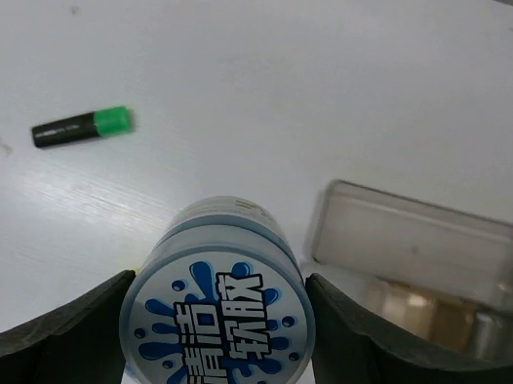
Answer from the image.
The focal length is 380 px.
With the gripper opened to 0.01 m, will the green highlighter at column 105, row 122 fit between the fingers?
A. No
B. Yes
A
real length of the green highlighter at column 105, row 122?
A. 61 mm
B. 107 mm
B
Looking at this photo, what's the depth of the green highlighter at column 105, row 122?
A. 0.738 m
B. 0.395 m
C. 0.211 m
B
